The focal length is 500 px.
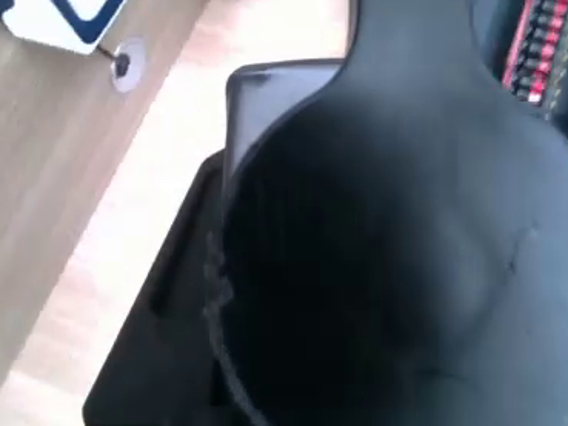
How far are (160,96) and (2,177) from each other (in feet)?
0.76

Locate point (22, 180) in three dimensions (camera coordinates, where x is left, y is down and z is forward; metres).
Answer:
(0.220, -0.027, 0.415)

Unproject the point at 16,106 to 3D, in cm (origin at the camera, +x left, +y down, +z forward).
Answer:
(20.6, -8.2, 37.8)

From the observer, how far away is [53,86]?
16.07 inches

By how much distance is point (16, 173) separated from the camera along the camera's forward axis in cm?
40.4

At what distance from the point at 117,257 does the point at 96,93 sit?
0.565ft

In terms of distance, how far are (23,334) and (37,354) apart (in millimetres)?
26

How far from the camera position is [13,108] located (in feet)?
1.24

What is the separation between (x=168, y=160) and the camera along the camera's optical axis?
0.56 metres

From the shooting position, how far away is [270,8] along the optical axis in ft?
1.98

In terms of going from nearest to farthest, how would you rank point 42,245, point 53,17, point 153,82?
1. point 53,17
2. point 42,245
3. point 153,82

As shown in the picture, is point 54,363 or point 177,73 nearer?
point 54,363

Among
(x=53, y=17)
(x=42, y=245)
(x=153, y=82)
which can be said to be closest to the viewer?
(x=53, y=17)

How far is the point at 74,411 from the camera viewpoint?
19.06 inches

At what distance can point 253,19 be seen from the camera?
60.1 cm

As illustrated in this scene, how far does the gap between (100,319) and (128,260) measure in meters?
0.06

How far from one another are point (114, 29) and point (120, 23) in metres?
0.01

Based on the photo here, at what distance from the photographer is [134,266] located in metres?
0.52

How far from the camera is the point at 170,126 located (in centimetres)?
56.8

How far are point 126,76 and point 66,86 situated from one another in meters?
0.09

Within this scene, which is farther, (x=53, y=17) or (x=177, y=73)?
(x=177, y=73)

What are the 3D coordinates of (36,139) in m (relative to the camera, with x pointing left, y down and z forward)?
(0.208, -0.062, 0.413)

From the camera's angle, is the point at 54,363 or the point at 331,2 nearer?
the point at 54,363
